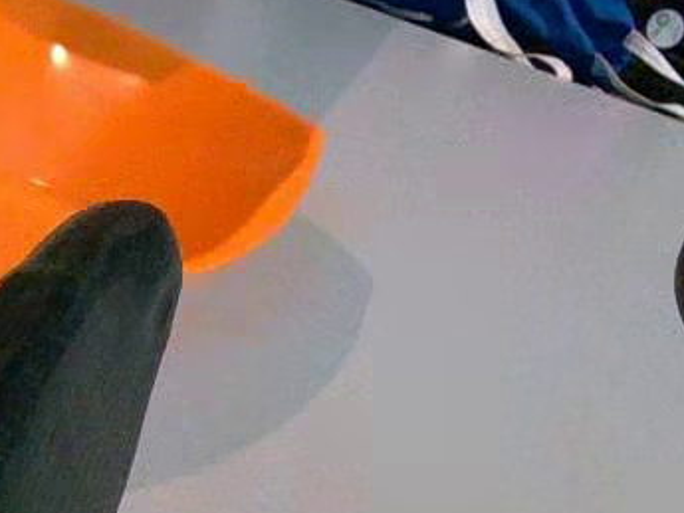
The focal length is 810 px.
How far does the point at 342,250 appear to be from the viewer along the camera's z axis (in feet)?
1.018

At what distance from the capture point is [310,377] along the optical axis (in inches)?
9.51

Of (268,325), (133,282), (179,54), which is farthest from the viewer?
(179,54)

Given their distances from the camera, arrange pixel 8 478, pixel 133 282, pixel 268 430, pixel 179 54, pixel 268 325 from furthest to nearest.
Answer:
1. pixel 179 54
2. pixel 268 325
3. pixel 268 430
4. pixel 133 282
5. pixel 8 478

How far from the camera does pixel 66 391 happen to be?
6.9 centimetres

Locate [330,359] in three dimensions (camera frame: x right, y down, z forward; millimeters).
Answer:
(-4, 31, 252)

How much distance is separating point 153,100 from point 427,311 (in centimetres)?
12.7

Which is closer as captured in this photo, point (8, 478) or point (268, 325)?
point (8, 478)

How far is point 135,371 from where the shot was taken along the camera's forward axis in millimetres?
88

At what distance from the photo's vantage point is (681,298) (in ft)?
0.339

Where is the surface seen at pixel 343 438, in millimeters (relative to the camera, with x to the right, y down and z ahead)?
(1, 49, 224)

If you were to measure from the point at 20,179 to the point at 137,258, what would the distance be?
0.721 feet

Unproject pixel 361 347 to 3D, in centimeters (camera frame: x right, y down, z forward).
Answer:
(0.6, 2.9, 26.2)

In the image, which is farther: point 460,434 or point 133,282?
point 460,434

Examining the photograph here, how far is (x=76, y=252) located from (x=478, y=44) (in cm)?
75.6

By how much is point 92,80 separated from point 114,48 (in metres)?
0.015

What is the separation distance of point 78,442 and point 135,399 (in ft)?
0.057

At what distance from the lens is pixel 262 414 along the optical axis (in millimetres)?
222

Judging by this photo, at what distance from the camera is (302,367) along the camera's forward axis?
244mm

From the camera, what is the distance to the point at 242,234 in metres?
0.196

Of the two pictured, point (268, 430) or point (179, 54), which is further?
point (179, 54)

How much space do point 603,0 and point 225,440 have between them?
30.96 inches

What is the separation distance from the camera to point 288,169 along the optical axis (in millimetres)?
247
